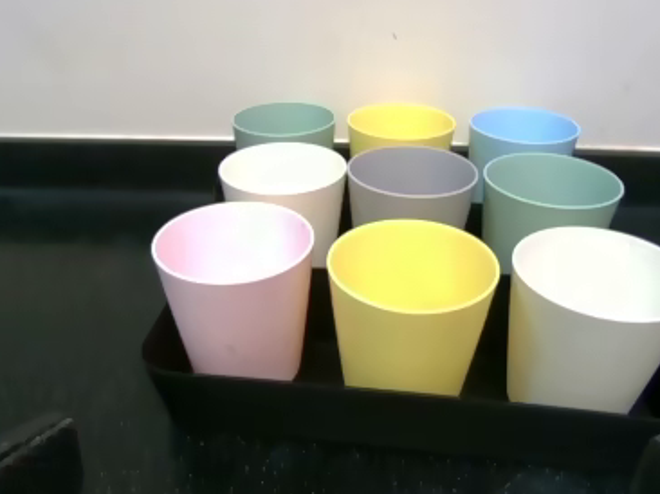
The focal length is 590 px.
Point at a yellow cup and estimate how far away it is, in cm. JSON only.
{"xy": [415, 271], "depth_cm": 32.4}
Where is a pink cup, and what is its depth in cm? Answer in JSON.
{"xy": [235, 246], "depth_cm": 34.1}
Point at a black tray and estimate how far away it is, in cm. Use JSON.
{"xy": [307, 406], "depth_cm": 28.4}
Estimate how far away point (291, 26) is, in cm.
52.1
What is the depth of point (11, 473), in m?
0.080
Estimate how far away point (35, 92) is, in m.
0.564
